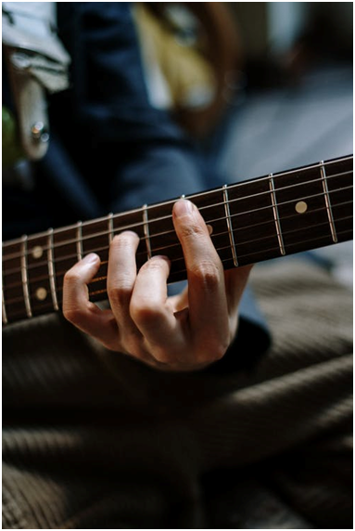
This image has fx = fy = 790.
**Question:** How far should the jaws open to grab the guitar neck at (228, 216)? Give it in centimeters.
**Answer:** My estimate is 5.3 centimeters.

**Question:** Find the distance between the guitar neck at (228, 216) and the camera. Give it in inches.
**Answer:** Approximately 20.9 inches.

